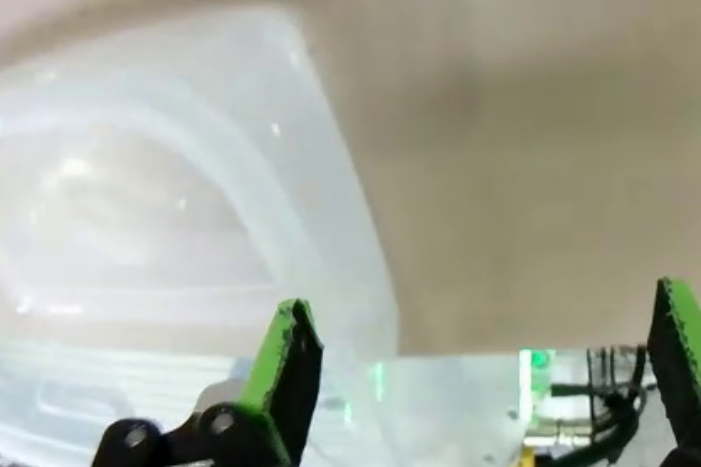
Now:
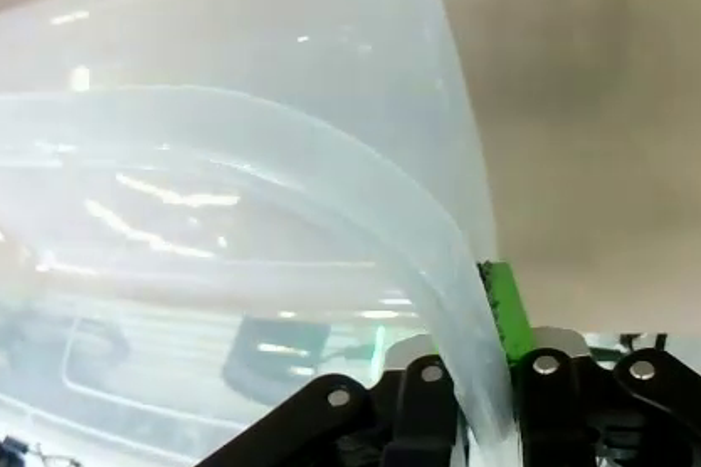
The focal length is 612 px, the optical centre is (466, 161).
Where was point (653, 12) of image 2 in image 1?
[486, 42]
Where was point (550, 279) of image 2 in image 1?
[461, 300]
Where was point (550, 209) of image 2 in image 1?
[442, 231]
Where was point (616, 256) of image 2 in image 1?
[515, 272]
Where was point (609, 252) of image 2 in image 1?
[507, 269]
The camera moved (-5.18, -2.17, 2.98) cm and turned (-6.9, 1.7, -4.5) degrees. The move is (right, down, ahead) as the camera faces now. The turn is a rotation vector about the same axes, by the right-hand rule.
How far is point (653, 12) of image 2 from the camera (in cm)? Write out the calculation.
In image 1: (486, 42)
Lens distortion: too large to triangulate
Depth ≈ 17.7 cm
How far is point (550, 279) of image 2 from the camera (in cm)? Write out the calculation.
In image 1: (461, 300)
Lens distortion: small
Without the rotation = (461, 300) rotated by (6.9, -1.7, 4.5) degrees = (435, 223)
Disparity in x = 435 - 550 = -115 px
Pixels from centre = 435 - 466 = -31 px
Depth = (focal length × move right - pixels from centre × move ahead) / disparity = (612 × (-5.18) - (-31) × 2.98) / (-115) = (-3170.16 - (-92.38)) / (-115) = -3077.78 / (-115) = 26.8 cm
